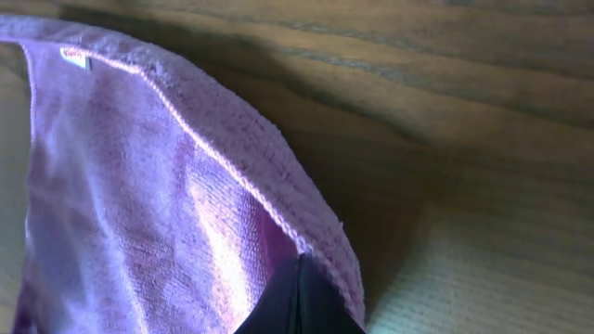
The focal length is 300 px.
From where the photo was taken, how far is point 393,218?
126mm

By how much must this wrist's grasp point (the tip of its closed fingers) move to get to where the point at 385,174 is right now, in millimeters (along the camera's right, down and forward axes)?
(38, -31, 31)

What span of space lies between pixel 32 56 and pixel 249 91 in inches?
6.90

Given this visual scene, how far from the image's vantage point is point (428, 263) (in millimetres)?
121

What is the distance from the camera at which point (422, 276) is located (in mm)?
122

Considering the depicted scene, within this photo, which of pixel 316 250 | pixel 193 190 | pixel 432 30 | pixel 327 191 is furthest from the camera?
pixel 193 190

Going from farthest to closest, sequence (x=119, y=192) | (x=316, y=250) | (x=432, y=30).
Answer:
(x=119, y=192) → (x=432, y=30) → (x=316, y=250)

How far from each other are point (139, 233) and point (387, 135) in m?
0.154

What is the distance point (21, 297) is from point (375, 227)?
0.283 m

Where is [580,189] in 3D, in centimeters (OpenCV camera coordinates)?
(9.6, 0.8, 10.0)

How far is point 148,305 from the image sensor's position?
18.1 cm

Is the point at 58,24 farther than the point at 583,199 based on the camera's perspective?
Yes

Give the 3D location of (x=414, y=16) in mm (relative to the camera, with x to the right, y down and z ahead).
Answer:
(47, -59, 118)

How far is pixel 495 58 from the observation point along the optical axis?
10.8cm

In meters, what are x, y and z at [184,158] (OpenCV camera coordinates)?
(-0.059, -0.004, 0.160)

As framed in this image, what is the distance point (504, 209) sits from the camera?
10.9 cm

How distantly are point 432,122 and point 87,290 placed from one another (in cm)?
23.8

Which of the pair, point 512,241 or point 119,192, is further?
point 119,192

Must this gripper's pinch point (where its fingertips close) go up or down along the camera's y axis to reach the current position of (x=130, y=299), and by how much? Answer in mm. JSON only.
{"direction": "down", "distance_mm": 49}

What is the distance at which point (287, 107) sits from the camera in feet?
0.465

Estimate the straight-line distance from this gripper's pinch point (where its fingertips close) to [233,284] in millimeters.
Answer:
70

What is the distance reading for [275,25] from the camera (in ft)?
0.465

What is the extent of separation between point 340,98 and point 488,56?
57mm

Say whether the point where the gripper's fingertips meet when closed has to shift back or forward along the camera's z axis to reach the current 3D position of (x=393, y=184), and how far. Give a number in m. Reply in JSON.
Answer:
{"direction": "forward", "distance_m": 0.030}

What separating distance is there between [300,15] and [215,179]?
0.285 ft

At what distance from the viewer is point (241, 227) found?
14.4 cm

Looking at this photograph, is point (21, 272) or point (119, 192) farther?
point (21, 272)
